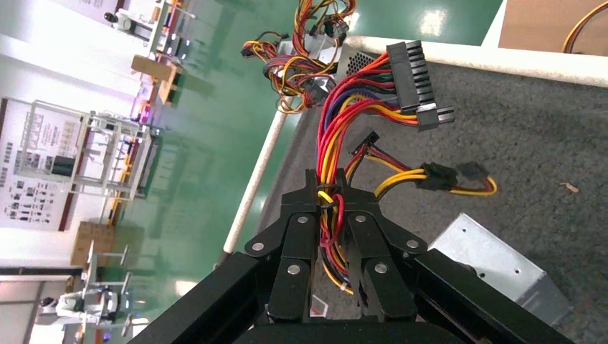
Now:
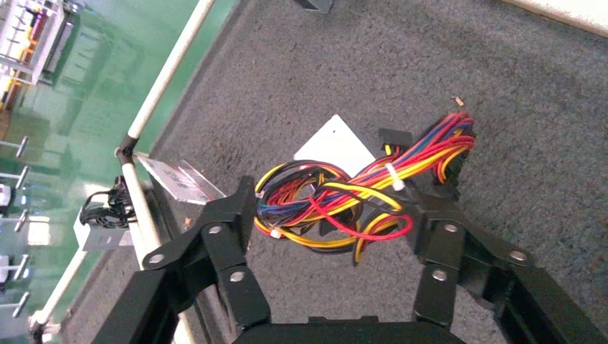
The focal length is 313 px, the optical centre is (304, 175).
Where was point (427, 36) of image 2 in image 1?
[508, 124]
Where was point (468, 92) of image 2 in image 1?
[579, 176]
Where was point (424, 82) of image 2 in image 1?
[520, 170]
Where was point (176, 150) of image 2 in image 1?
hidden
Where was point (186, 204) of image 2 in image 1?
hidden
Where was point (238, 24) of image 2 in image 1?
[307, 135]
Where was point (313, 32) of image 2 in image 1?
[383, 134]
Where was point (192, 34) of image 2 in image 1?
[269, 152]
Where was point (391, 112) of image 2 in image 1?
[490, 205]
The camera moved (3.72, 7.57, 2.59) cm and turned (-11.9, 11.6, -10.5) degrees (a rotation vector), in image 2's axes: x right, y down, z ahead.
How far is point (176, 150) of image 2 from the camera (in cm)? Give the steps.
Same point in image 1: hidden, so can't triangulate
Depth by eye: about 79.3 cm
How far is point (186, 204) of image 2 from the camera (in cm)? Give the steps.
Same point in image 1: hidden, so can't triangulate
Depth by eye: about 72.9 cm
